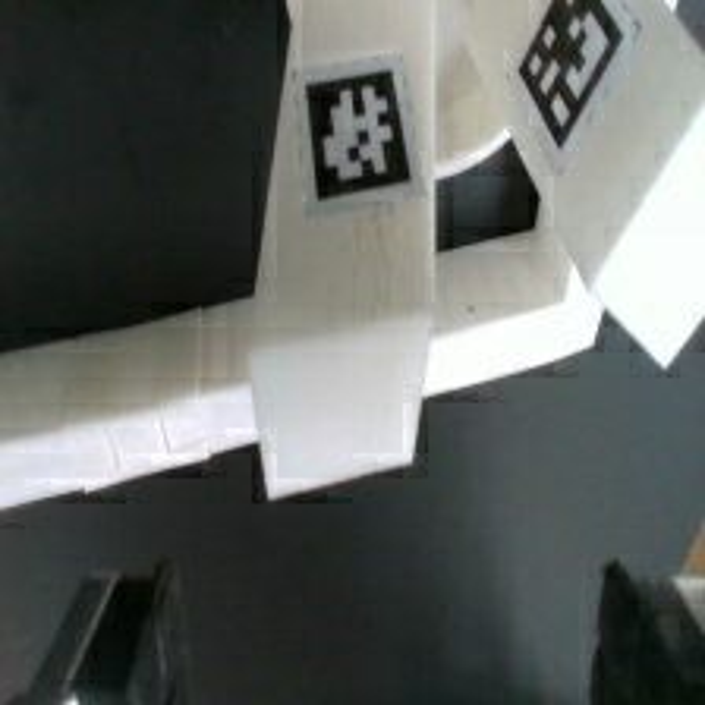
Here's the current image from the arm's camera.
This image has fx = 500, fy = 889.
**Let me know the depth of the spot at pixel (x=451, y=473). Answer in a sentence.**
Along the camera's viewing axis, the spot at pixel (x=451, y=473) is 0.295 meters out.

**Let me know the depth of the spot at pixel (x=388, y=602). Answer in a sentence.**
Along the camera's viewing axis, the spot at pixel (x=388, y=602) is 0.340 meters out.

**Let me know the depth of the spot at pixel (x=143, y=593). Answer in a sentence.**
Along the camera's viewing axis, the spot at pixel (x=143, y=593) is 0.077 meters out.

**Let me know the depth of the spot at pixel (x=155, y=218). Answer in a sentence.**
Along the camera's viewing axis, the spot at pixel (x=155, y=218) is 0.197 meters out.

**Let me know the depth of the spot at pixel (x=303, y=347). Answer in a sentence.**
Along the camera's viewing axis, the spot at pixel (x=303, y=347) is 0.093 meters out.

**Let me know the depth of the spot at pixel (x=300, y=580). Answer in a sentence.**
Along the camera's viewing axis, the spot at pixel (x=300, y=580) is 0.312 meters out.

